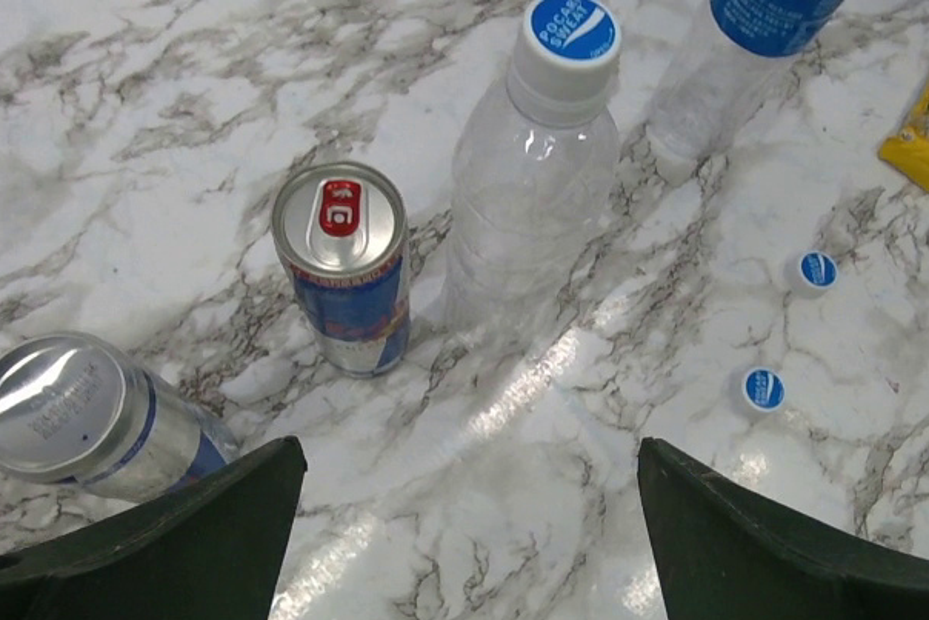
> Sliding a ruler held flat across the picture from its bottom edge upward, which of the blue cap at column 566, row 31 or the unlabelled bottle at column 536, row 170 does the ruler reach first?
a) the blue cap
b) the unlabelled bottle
b
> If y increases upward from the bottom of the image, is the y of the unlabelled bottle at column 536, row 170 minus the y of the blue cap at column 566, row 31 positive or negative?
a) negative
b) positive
a
